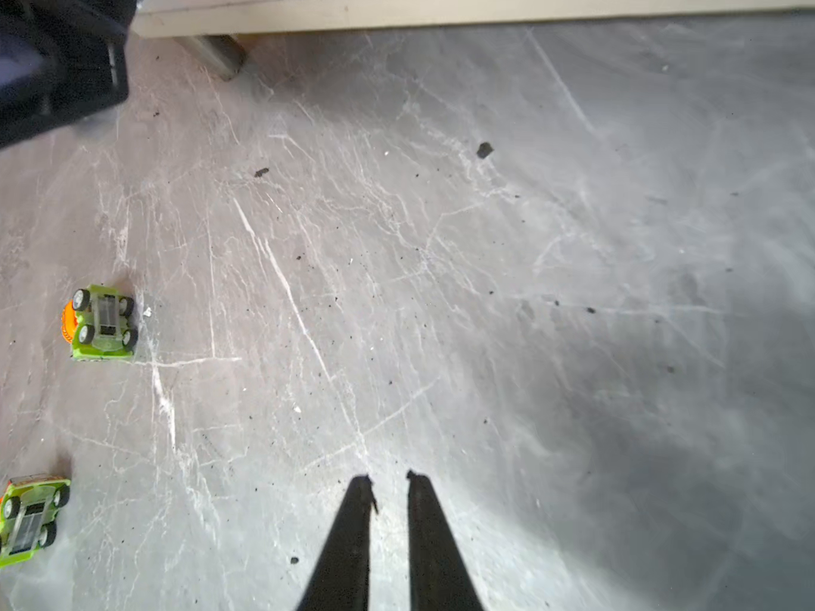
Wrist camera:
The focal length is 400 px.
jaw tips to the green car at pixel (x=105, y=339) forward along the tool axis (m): 0.139
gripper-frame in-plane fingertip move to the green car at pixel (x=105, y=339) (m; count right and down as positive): (-0.169, 0.059)
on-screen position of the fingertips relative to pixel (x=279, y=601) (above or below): above
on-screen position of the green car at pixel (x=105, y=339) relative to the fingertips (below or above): above
